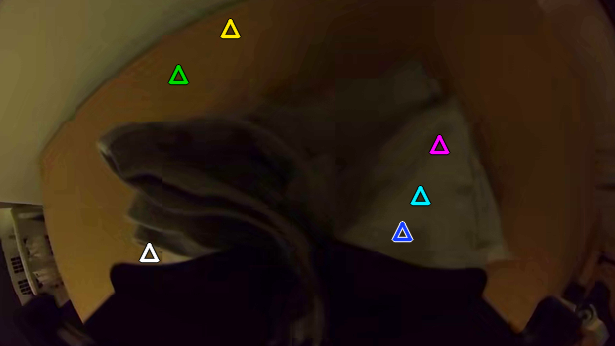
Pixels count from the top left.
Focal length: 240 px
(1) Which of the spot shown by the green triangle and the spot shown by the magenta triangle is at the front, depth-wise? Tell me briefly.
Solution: Looks like the spot shown by the magenta triangle.
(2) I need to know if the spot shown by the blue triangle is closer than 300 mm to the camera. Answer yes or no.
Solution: Yes
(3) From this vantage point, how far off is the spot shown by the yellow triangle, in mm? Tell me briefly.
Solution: Looks like 221 mm.
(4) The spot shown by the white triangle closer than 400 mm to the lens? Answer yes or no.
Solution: Yes
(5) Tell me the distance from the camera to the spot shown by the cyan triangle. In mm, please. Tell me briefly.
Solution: Looks like 148 mm.
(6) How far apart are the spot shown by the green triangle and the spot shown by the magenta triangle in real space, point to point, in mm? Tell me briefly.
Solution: Approximately 270 mm.
